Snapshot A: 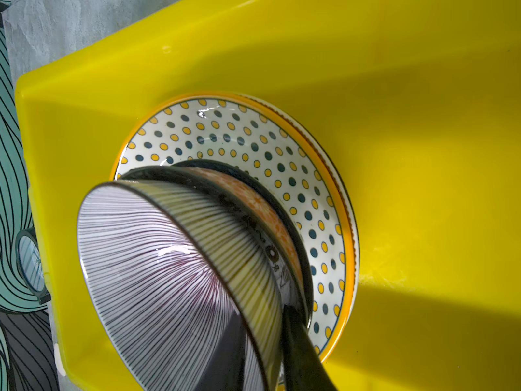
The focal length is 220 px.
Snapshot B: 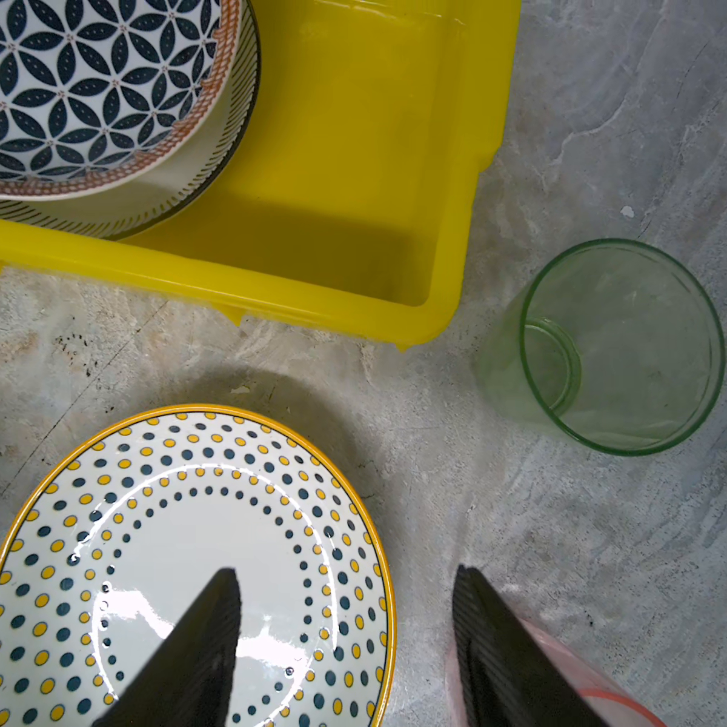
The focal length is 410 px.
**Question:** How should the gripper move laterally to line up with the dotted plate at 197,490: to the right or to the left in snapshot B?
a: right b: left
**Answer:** b

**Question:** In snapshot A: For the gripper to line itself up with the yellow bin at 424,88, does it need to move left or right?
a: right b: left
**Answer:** a

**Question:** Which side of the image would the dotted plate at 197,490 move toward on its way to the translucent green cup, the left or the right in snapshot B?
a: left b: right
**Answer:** b

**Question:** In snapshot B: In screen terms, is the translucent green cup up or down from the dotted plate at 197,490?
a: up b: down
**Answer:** a

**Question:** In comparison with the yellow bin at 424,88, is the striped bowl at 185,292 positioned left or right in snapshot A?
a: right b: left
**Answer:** b

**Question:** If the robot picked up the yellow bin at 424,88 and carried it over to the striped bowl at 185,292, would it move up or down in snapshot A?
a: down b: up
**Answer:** a

